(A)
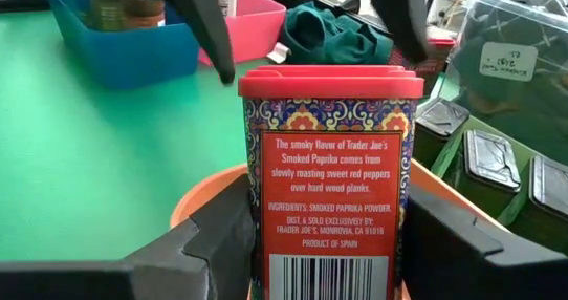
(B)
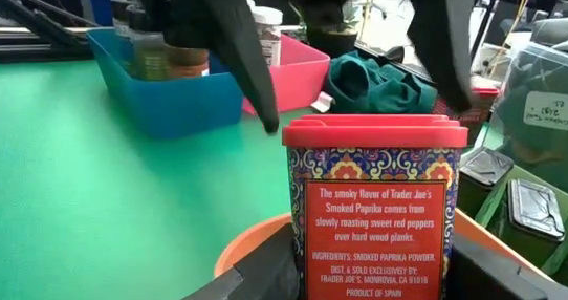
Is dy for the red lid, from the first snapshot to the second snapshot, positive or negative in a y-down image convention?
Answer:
Positive
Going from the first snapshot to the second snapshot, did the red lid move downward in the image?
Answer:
Yes
